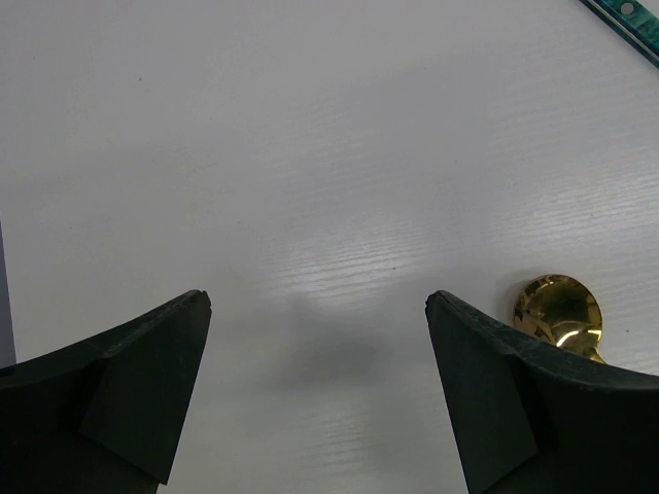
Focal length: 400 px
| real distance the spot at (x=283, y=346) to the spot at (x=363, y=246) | 7.0 cm |
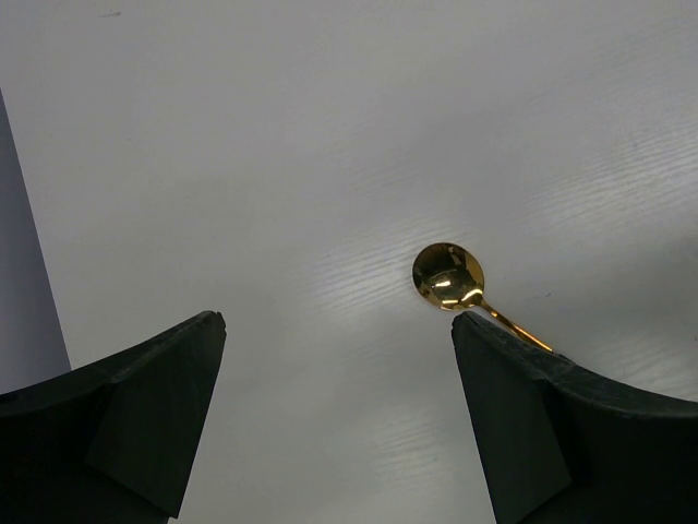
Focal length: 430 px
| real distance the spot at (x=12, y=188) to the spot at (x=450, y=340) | 39.7 cm |
